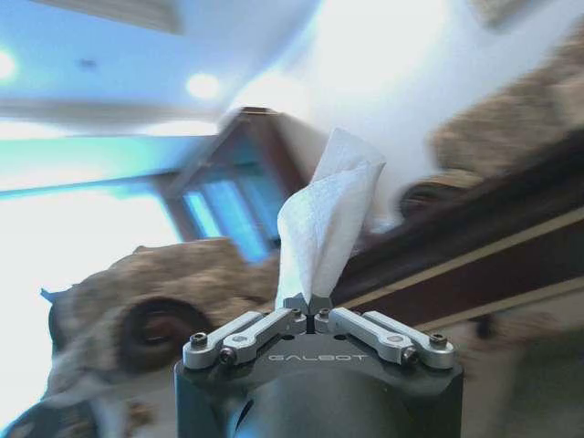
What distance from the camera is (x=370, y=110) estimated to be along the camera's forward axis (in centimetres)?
258.4

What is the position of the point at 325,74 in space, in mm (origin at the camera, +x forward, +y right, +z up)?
(2747, 282, 1151)

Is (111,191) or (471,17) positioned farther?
(111,191)

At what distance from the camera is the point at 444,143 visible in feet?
6.606

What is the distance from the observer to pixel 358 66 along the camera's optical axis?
2.563m

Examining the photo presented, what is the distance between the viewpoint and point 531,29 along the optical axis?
193.2 cm

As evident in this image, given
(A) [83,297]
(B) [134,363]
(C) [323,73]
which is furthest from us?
(C) [323,73]

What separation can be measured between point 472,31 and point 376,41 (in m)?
0.607

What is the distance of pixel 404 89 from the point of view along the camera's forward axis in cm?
239.6

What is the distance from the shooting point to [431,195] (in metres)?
1.668

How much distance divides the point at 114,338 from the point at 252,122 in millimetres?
2275

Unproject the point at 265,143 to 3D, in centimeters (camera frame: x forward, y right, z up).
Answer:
(294.9, -18.6, 65.9)

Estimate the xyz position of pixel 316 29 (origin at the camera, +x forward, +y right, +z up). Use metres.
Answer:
(2.726, 0.211, 1.490)

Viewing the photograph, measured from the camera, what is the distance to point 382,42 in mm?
2420

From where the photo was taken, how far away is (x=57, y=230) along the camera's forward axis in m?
3.139

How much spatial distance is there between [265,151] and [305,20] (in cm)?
104.3

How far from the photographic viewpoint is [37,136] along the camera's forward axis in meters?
2.430

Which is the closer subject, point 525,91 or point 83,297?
point 83,297

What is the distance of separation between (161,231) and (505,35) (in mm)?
3359

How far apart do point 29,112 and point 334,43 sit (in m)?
2.214

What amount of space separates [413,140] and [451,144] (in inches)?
18.46

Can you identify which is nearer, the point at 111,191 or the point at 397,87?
the point at 397,87

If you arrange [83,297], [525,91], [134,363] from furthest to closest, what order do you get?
1. [525,91]
2. [83,297]
3. [134,363]
